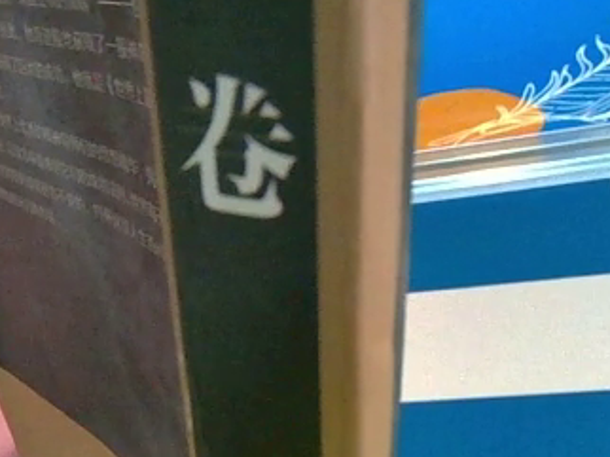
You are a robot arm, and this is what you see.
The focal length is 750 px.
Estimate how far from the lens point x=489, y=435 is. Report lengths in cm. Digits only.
70.1
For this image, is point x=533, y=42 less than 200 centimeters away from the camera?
yep
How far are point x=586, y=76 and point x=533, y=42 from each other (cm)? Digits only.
7.7
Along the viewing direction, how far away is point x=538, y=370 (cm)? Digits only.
70.9
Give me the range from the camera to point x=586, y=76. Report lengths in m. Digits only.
0.652
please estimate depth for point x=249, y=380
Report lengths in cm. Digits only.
5.5
